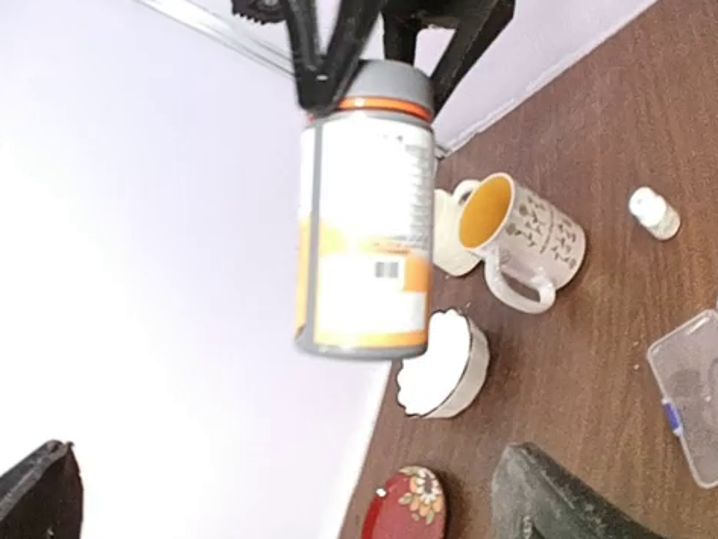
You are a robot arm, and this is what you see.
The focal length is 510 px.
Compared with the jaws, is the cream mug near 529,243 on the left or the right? right
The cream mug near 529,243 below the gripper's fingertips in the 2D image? no
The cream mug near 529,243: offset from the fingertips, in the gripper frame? 231 mm to the right / 125 mm down / 341 mm forward
